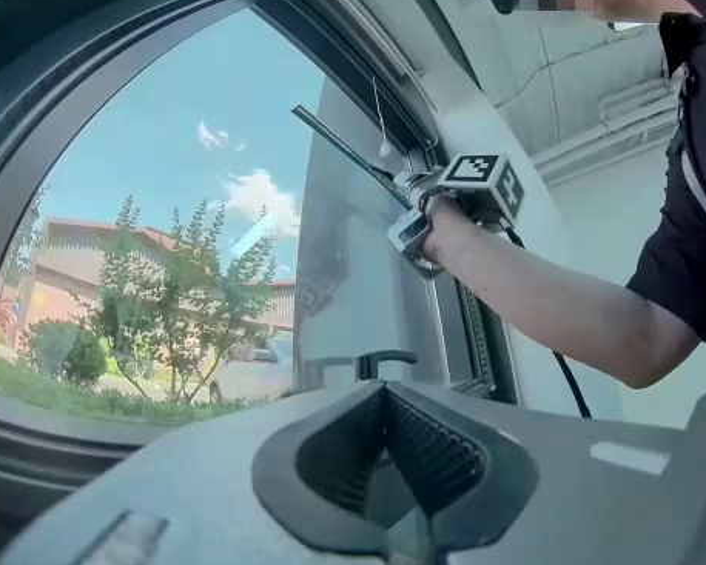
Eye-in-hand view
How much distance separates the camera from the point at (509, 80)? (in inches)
Estimated at 43.9 inches.
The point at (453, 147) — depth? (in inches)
Maybe 27.7 inches.
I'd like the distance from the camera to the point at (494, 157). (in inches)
8.2 inches.
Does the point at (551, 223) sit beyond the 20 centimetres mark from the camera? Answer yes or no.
yes
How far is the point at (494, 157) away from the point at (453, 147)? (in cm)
I get 63.6 centimetres.
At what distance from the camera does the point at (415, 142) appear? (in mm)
Approximately 686 millimetres.
